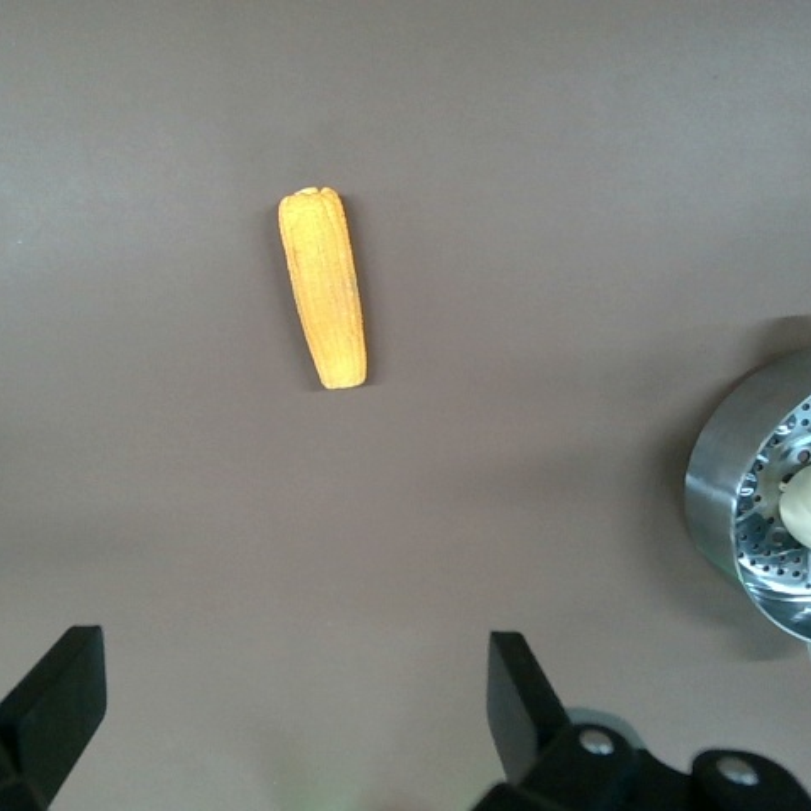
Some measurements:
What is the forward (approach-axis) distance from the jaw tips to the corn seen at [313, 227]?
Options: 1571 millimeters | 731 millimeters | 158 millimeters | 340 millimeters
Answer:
340 millimeters
